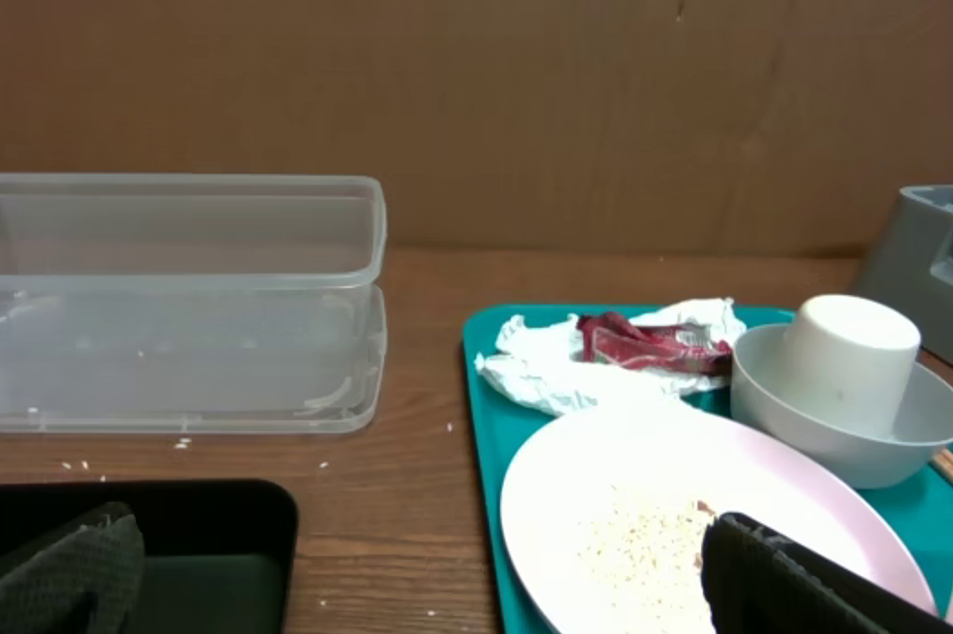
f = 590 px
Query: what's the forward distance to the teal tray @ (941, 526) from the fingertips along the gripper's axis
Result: about 16.0 centimetres
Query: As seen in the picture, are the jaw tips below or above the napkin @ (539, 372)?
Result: below
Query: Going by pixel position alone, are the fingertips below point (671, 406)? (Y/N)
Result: Y
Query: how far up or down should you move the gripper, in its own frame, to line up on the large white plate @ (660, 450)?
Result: down by 13.6 centimetres
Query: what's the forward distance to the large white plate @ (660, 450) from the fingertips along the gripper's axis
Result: about 19.7 centimetres
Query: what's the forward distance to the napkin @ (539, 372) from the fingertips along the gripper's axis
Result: about 25.6 centimetres
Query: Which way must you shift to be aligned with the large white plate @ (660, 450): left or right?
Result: right
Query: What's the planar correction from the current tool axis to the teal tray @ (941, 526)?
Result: right by 27.1 centimetres, down by 15.6 centimetres
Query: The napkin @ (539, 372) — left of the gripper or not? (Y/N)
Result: N
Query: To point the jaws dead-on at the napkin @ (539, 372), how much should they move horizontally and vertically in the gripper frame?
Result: right by 7.2 centimetres, down by 12.0 centimetres
